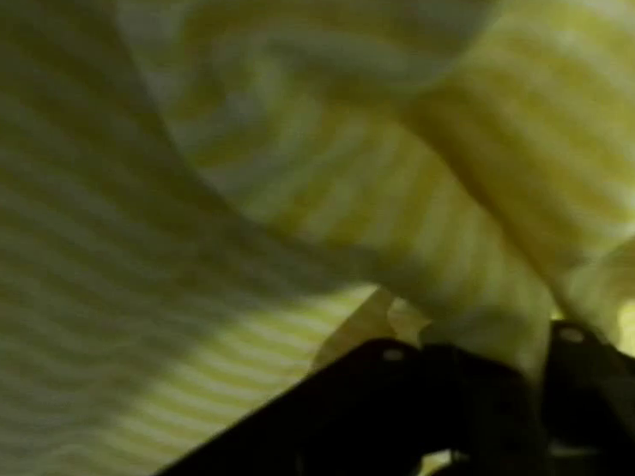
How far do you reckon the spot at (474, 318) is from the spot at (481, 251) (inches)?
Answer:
0.5 in.
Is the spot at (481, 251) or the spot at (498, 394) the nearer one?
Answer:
The spot at (498, 394).
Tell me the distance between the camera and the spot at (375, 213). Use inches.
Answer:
4.6 in.
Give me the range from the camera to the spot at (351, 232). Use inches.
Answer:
4.6 in.
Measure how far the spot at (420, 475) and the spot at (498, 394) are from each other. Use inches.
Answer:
1.5 in.
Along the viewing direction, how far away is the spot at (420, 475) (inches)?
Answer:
5.0 in.
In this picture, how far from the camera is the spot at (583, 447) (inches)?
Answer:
4.0 in.
